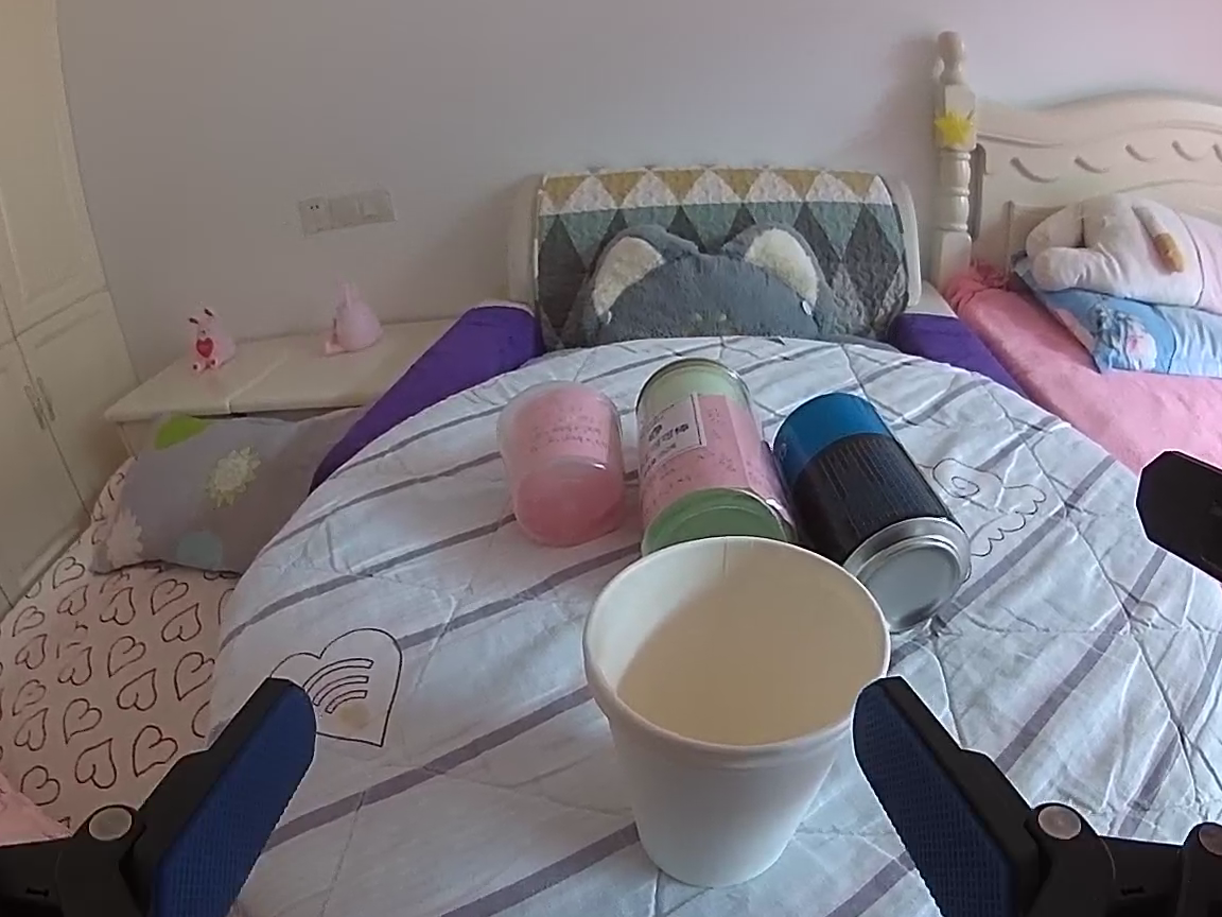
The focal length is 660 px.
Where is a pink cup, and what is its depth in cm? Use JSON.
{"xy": [561, 440], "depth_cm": 31.7}
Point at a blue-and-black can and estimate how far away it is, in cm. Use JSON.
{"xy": [868, 507], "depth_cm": 24.4}
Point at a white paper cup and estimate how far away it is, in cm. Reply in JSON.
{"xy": [727, 656], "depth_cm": 18.5}
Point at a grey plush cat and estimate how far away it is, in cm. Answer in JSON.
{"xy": [656, 282], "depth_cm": 99.6}
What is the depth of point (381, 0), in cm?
106.3
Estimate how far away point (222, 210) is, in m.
1.398
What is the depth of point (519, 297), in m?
1.166
